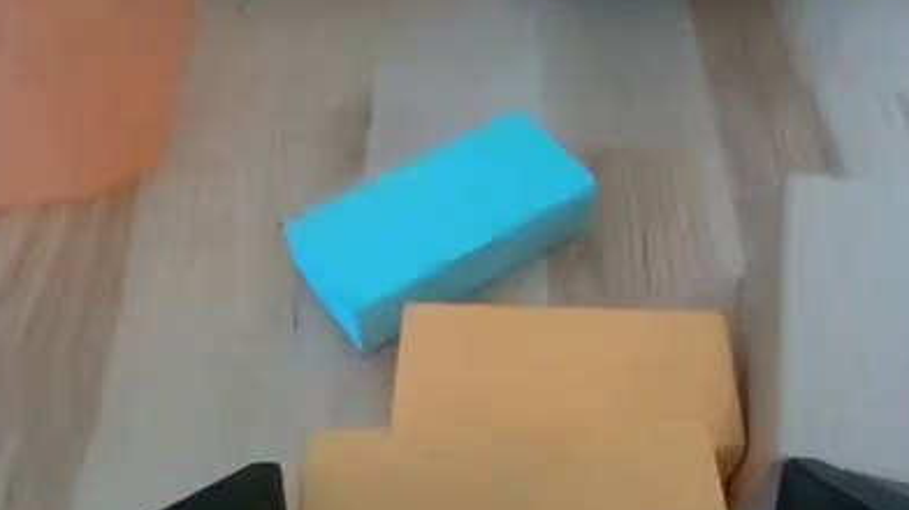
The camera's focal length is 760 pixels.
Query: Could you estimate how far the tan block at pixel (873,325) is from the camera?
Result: 4.9 inches.
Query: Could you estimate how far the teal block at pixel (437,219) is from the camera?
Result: 6.2 inches.
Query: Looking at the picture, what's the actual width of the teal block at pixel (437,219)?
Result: 1.2 inches.
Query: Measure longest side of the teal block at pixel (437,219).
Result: 2.5 inches.
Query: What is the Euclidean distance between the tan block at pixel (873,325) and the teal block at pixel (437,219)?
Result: 3.3 inches.
